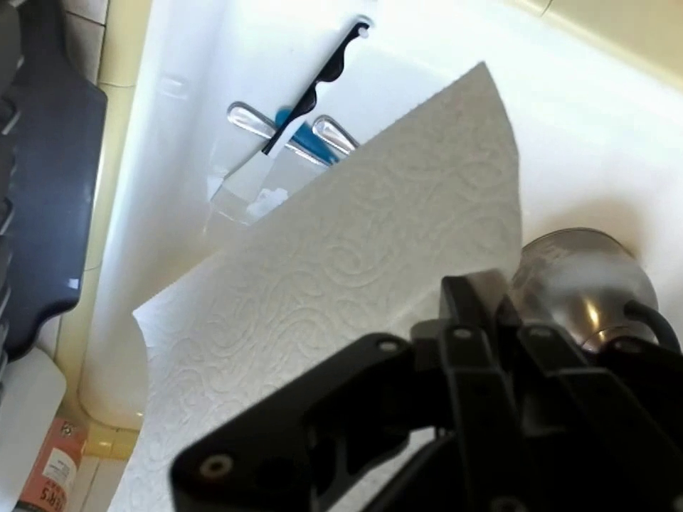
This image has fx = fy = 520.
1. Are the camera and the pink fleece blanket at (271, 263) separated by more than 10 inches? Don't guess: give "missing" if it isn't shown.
missing
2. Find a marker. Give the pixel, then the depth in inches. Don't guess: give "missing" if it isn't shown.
missing
